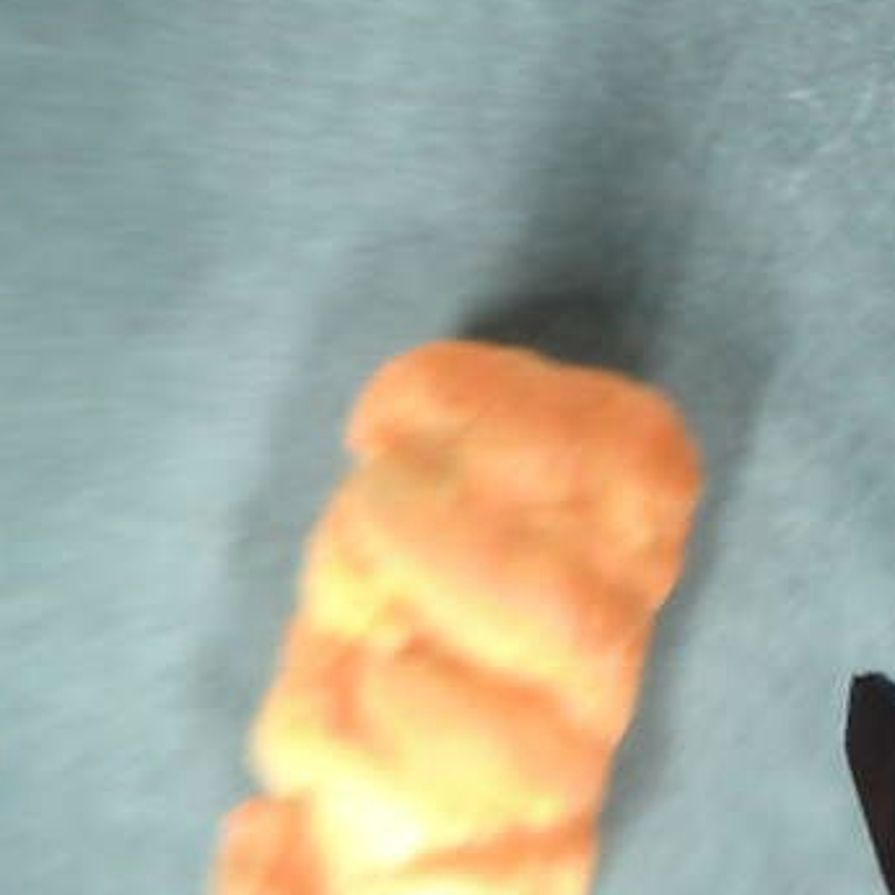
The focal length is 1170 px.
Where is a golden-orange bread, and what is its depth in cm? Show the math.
Pixel: (494, 553)
Endpoints: (284, 653), (614, 753)
Size in pixels = √((614 - 284)² + (753 - 653)²) = 345 px
True size ≈ 5.0 cm
Distance = focal length × true size / size in pixels = 1170 × 5.0 / 345 = 17.0 cm
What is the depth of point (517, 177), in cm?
20.8
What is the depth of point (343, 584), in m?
0.168
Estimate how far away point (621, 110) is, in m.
0.204
